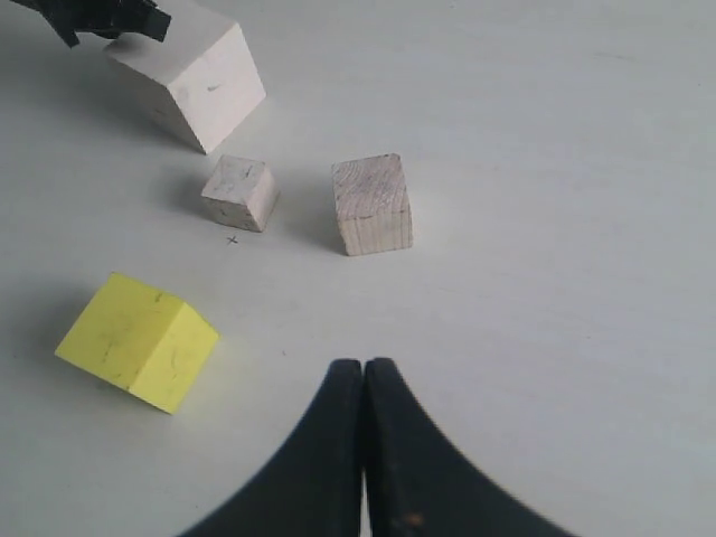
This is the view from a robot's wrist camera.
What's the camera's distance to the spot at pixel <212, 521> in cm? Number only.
6.4
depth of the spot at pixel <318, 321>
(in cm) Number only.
38.6
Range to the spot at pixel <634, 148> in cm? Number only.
41.9
